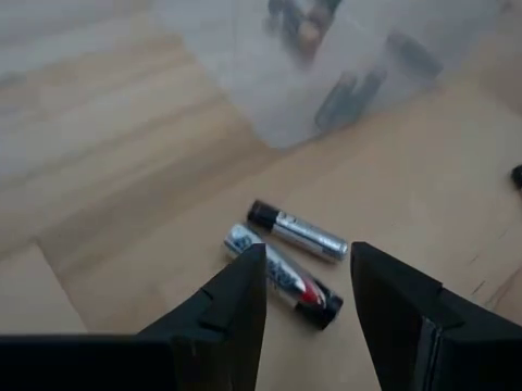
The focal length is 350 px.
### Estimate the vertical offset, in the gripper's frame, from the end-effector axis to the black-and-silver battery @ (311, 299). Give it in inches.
0.9 in down

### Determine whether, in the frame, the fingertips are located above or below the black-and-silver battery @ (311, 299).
above

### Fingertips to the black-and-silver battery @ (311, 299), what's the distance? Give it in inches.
1.0 in

